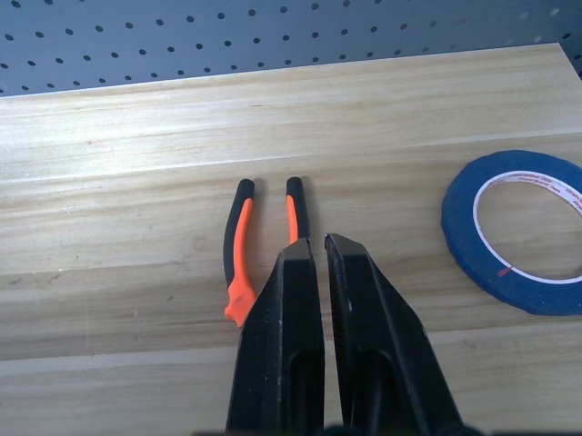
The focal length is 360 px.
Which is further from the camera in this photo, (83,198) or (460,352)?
(83,198)

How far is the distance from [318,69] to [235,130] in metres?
0.097

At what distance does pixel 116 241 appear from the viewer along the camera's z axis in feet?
0.838

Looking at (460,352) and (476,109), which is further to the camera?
(476,109)

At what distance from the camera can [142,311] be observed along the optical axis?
0.233 m

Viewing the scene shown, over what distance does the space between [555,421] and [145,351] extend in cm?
23.3

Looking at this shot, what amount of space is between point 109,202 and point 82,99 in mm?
125

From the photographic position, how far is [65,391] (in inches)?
8.40

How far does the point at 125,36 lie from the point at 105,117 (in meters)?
0.076

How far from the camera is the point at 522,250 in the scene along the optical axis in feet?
0.763

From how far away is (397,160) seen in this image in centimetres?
27.2

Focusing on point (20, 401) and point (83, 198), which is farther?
point (83, 198)

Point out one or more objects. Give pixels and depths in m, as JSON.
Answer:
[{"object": "blue tape", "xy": [509, 232], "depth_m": 0.239}]

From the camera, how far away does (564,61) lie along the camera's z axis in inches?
12.25

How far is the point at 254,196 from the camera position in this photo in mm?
264

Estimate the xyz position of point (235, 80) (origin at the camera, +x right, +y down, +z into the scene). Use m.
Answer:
(-0.046, -0.125, 0.325)

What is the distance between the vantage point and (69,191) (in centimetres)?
27.9

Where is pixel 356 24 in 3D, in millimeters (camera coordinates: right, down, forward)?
(62, -174, 321)
